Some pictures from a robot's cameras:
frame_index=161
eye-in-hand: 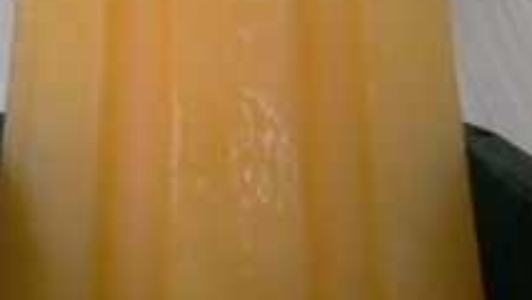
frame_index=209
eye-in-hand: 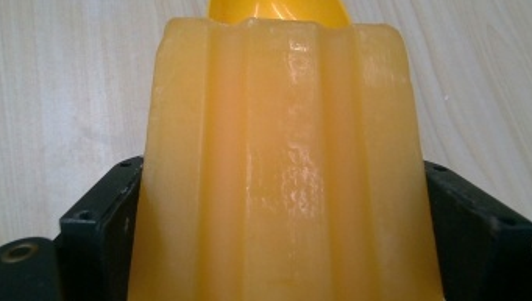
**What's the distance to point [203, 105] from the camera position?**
8.2 centimetres.

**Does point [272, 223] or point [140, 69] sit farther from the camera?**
Point [140, 69].

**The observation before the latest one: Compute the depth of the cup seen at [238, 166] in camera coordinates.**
7.8 centimetres.

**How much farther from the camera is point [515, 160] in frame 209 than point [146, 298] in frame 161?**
16.0 centimetres.

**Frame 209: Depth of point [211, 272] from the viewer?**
7.3 centimetres.

